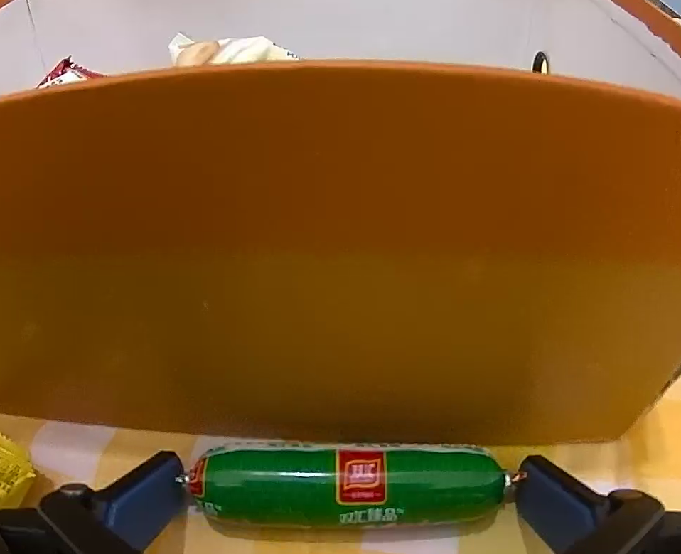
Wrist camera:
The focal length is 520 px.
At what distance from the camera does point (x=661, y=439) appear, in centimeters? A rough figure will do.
Around 15 centimeters.
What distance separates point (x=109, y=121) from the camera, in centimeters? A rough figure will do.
Around 8 centimeters.
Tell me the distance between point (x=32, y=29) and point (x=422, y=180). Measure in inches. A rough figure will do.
Around 11 inches.
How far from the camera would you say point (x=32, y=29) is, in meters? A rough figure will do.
Around 0.26 meters.
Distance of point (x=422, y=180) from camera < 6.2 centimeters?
Nope.
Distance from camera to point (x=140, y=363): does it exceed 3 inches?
Yep.
